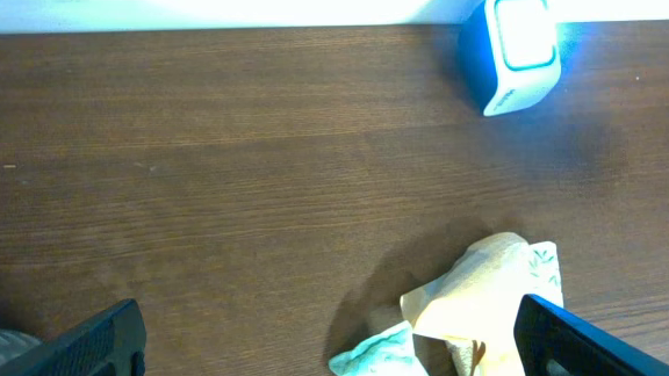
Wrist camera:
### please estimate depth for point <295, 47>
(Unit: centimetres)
about 45.3 centimetres

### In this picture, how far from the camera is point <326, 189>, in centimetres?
about 40.5 centimetres

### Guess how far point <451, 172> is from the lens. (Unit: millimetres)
about 439 millimetres

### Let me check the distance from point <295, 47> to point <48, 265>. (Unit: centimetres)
about 34.0 centimetres

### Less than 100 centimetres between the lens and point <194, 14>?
yep

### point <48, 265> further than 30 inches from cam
nope

